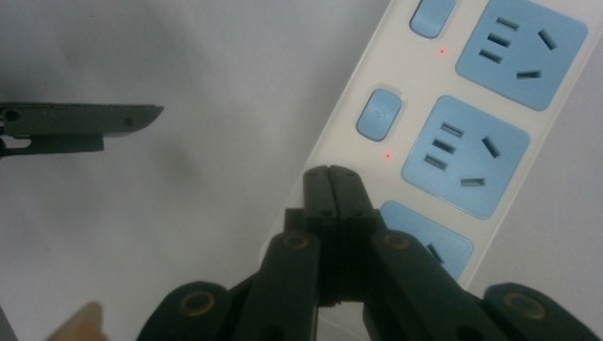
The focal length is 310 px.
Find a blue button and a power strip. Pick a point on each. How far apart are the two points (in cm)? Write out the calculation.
Blue button: pixel (381, 110), depth ≈ 11.1 cm
Power strip: pixel (465, 76), depth ≈ 10.9 cm
Difference across the image ≈ 3.1 cm
Depth difference = 11.1 − 10.9 = 0.2 cm
Distance = √(difference across the image² + depth difference²) = √(3.1² + 0.2²) = 3.1 cm
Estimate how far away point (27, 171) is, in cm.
15.3
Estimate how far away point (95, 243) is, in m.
0.15
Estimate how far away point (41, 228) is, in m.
0.15
